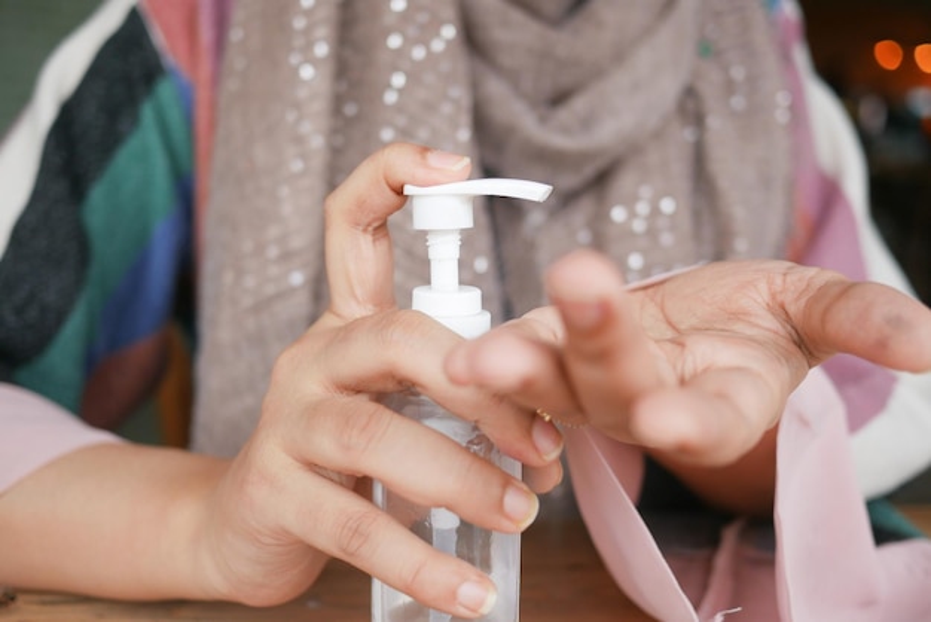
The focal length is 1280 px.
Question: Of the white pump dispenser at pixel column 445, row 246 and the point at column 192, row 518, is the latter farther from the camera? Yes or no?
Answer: yes

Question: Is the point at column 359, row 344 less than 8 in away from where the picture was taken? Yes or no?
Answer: no

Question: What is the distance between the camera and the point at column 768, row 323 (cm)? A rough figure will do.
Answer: Somewhere near 35 cm.

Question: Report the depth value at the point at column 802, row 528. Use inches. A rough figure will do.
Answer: Approximately 15 in.

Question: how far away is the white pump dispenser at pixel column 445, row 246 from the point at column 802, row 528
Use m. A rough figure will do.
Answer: Best guess: 0.14 m.

